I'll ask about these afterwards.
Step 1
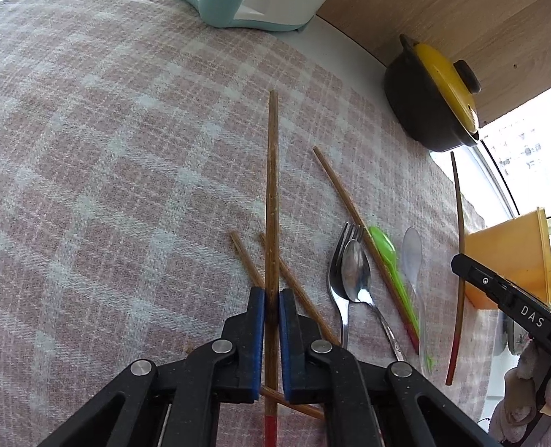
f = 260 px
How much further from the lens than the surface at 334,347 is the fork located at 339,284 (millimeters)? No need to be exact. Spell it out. Ninety-nine millimetres.
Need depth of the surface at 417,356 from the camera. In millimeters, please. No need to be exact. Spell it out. Two hundred nine millimetres.
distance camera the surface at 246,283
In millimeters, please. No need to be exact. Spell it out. One hundred forty-seven millimetres.
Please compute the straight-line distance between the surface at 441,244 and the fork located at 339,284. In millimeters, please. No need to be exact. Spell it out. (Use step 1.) One hundred eighty-five millimetres.
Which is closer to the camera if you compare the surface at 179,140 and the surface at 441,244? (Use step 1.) The surface at 179,140.
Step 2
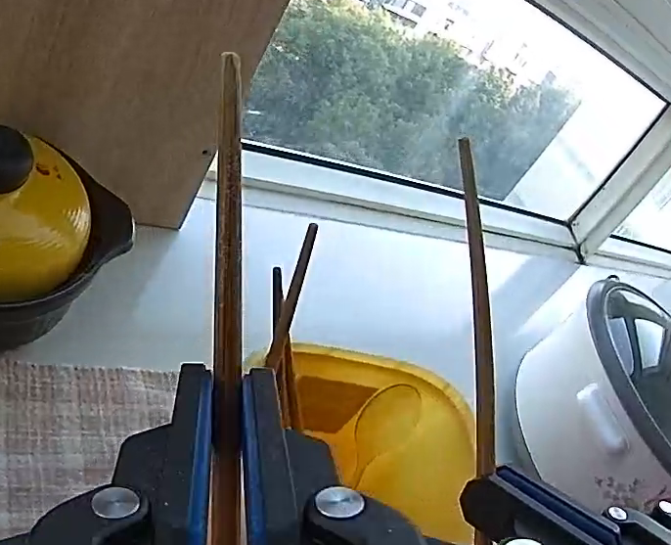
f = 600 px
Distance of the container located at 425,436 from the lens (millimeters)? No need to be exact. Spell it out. Three hundred fifty-two millimetres.
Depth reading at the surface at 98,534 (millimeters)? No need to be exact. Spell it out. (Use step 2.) Seventy-one millimetres.
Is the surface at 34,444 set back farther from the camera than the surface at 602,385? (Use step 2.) No.
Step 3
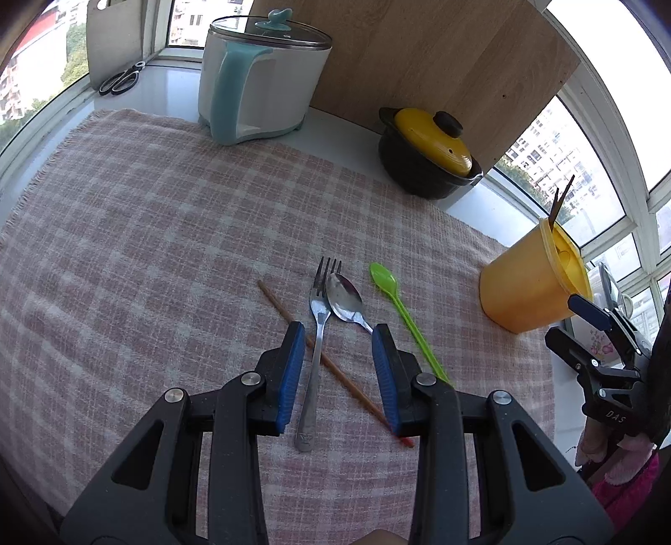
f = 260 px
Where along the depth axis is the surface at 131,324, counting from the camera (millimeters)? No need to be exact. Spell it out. One hundred sixty-seven millimetres.
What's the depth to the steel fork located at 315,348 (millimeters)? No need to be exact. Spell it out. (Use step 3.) Two hundred twenty-four millimetres.
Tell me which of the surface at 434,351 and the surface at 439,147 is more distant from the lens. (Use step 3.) The surface at 439,147.
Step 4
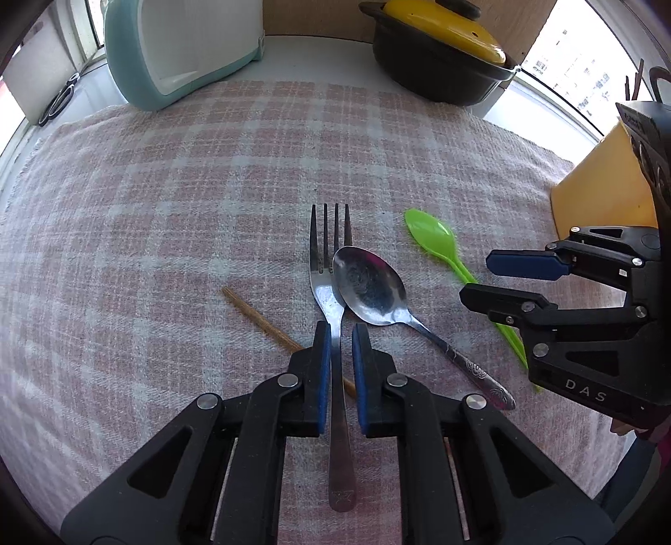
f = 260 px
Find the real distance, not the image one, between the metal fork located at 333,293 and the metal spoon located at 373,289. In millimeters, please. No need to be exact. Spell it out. Twenty-two millimetres.
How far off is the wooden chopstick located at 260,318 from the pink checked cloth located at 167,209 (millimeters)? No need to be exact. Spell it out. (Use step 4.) Ninety-eight millimetres.
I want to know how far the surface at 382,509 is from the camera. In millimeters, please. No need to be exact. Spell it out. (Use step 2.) Eighty-three millimetres.
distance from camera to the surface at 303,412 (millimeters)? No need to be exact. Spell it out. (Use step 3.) One hundred ninety-four millimetres.
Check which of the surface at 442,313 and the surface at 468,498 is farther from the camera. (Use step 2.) The surface at 442,313.
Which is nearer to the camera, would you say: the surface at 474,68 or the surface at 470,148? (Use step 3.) The surface at 474,68.
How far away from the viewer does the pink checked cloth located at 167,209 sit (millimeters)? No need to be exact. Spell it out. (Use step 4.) One hundred forty-four millimetres.
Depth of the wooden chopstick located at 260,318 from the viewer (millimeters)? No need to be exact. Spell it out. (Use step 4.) One hundred thirty-three millimetres.
